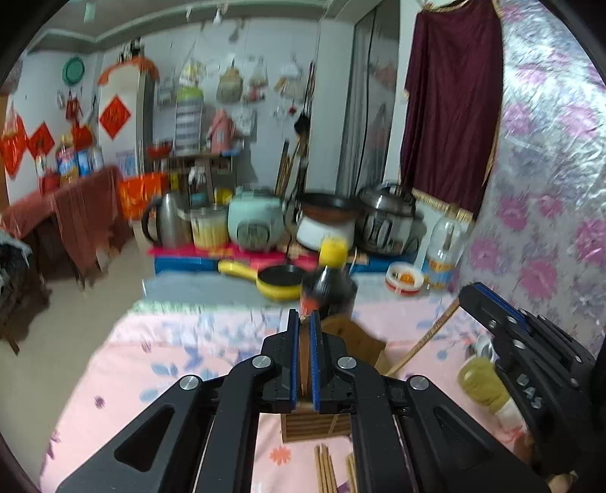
The pink floral tablecloth at 151,360 or the yellow cap at 333,253, which one's closer? The yellow cap
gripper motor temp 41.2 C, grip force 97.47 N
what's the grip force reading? 97.47 N
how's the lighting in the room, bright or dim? fairly dim, indoor light
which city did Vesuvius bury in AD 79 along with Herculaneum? Pompeii
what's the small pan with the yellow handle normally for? It's used for frying food on a stove.
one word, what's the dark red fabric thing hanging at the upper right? curtain
Find the distance between the spot at 141,405 and the camera. 0.264 metres
